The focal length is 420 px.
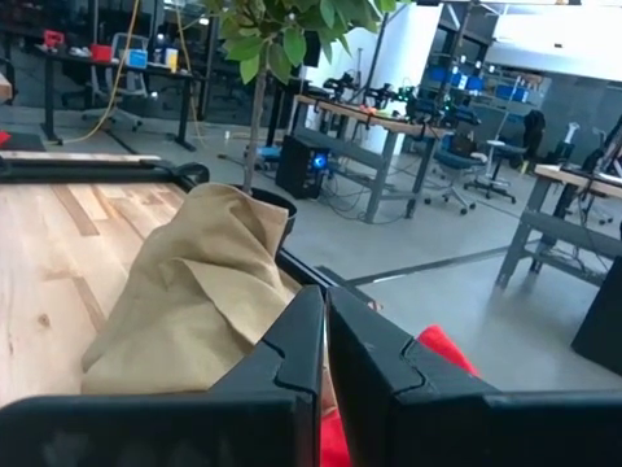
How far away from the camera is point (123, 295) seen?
410 mm

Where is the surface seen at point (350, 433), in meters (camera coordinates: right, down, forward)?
(0.008, 0.039, 0.083)

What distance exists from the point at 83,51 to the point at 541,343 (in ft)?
13.74

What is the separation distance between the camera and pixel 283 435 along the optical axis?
0.03 meters

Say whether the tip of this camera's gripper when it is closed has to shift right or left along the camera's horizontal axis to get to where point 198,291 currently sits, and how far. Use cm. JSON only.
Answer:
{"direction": "left", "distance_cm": 10.5}

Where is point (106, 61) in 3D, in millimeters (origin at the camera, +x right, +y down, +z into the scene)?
(-1832, -1541, 3673)

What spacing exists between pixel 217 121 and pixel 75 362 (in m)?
4.84

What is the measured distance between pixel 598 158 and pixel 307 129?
2156 millimetres

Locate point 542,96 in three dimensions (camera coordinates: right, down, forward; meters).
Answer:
(2.532, -1.500, 4.689)

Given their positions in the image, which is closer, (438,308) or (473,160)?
(438,308)

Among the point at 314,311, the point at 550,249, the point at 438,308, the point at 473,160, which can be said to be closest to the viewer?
the point at 314,311

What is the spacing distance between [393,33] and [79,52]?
9.364 feet

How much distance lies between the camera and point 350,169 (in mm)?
4053

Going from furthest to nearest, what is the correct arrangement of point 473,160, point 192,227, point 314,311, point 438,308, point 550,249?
point 473,160 > point 550,249 > point 438,308 > point 192,227 > point 314,311

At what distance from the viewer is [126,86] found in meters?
4.27

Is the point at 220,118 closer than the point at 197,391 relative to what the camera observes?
No

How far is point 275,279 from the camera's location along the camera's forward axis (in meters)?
0.39

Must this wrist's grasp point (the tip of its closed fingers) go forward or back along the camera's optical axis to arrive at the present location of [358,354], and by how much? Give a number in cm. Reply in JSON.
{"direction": "back", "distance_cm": 3.5}

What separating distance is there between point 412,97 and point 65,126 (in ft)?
10.68

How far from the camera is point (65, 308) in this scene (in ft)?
1.25

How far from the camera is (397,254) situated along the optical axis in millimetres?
2974

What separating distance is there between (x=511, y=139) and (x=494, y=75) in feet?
2.62

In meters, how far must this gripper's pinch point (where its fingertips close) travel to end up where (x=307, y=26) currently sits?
0.28

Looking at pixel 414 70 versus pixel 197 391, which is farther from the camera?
pixel 414 70

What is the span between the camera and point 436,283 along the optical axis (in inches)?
105.34

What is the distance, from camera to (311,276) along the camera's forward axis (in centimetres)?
51.2

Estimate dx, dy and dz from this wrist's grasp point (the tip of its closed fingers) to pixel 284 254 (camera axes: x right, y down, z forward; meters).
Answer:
(-0.040, 0.009, 0.424)
